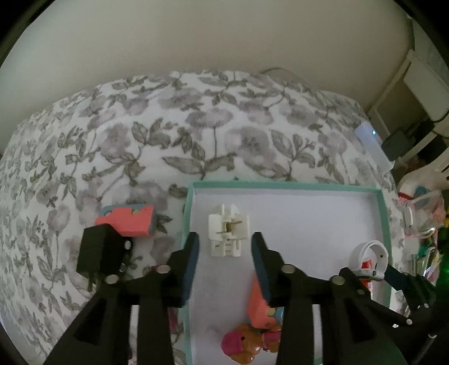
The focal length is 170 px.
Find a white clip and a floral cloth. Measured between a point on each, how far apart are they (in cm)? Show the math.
White clip: at (228, 226), depth ≈ 15.0 cm
Floral cloth: at (130, 141), depth ≈ 22.7 cm
Offset across the image ≈ 18.2 cm
Depth offset = 22.7 − 15.0 = 7.7 cm
Total distance = √(offset across the image² + depth offset²) = √(18.2² + 7.7²) = 19.8 cm
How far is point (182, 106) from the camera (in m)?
0.257
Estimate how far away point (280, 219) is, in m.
0.197
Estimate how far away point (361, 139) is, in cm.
26.7
